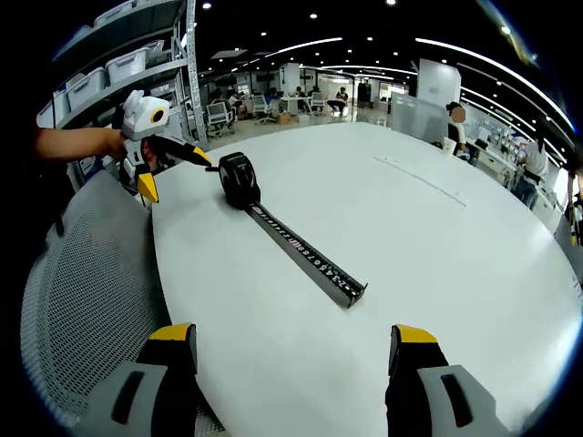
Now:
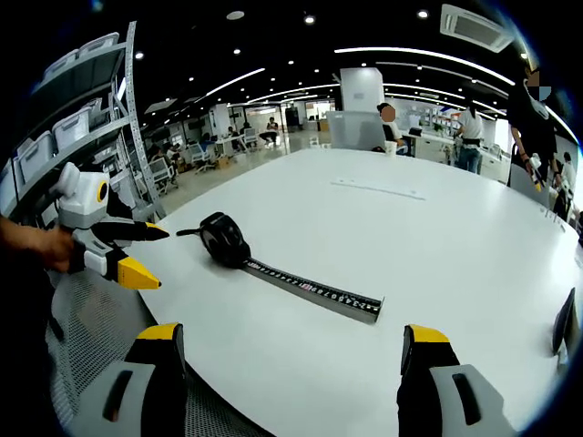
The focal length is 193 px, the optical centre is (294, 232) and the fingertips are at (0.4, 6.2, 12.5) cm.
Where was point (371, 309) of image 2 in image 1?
[349, 291]
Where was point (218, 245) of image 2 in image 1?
[229, 182]
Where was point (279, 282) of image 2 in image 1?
[272, 232]
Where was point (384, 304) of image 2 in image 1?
[366, 291]
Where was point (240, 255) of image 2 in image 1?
[248, 197]
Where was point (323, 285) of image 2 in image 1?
[312, 247]
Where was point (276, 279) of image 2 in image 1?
[271, 227]
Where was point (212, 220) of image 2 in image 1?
[230, 158]
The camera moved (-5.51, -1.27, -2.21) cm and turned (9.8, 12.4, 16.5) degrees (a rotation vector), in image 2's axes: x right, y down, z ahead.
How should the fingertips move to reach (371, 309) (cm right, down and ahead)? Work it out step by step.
Same point in image 1: (349, 291)
Lens distortion: too large to triangulate
Depth ≈ 20.0 cm
Right of the camera ≈ 9.1 cm
Down from the camera ≈ 9.0 cm
From the fingertips = (right, down, depth) − fingertips = (9.1, 9.0, 20.0) − (0.4, 6.2, 12.5) = (8.7, 2.8, 7.5) cm
Between the fingers? no
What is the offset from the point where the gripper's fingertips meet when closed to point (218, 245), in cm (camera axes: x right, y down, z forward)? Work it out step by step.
Same point in image 1: (229, 182)
Lens distortion: small
With the camera's turn undone = (229, 182) rotated by (-9.8, -12.4, -16.5) degrees = (172, 241)
Shift in x = 172 − 218 = -46 px
Pixels from centre = 172 − 294 = -122 px
Depth = (focal length × move right − pixels from centre × move ahead) / shift = (193 × (-5.51) − (-122) × (-2.21)) / (-46) = (-1063.43 − 269.62) / (-46) = -1333.05 / (-46) = 29.0 cm
Right of the camera ≈ -12.0 cm
Down from the camera ≈ 2.1 cm
From the fingertips = (right, down, depth) − fingertips = (-12.0, 2.1, 29.0) − (0.4, 6.2, 12.5) = (-12.4, -4.1, 16.5) cm
Between the fingers? no
